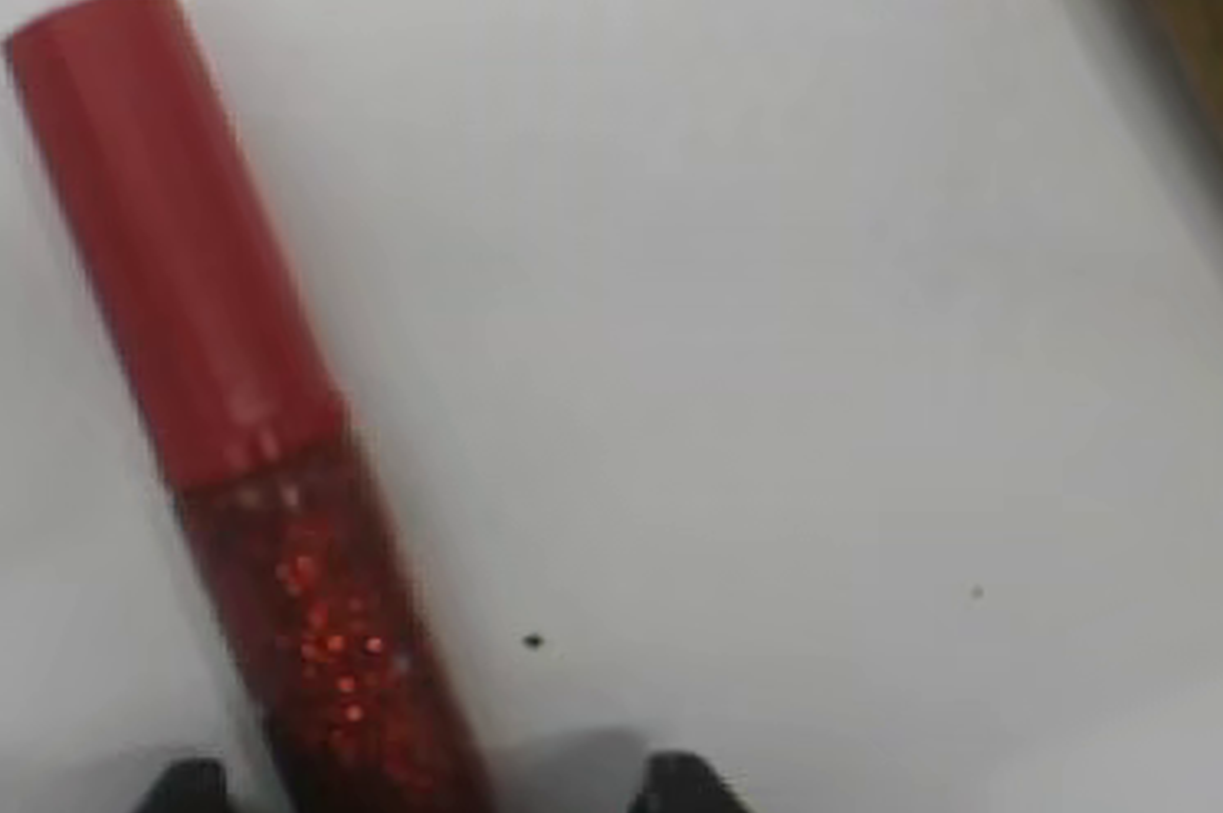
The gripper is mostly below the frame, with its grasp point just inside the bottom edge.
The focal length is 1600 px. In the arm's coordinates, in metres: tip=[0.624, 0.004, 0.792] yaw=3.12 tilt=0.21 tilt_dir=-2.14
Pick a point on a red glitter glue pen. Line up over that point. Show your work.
Red glitter glue pen: pixel (286, 565)
Spot straight below the gripper: (424, 805)
Offset right in the picture ≈ -0.009 m
Offset up in the picture ≈ 0.022 m
Picture right, in the arm's axes = (cos(yaw), sin(yaw)) = (cos(3.12), sin(3.12)) = (-1.000, 0.022)
Picture up, in the arm's axes = (-sin(yaw), cos(yaw)) = (-0.022, -1.000)
Move = offset right * picture right + offset up * picture up = -0.009 * (-1.000, 0.022) + 0.022 * (-0.022, -1.000) = (0.009, -0.022) m
Target = tip + move = (0.624, 0.004) + (0.009, -0.022) = (0.633, -0.018) m
Length of the move = sqrt(0.009^2 + (-0.022)^2) = 0.024 m
Already lined up (within 0.02 m)? 0.024 >= 0.02, so no
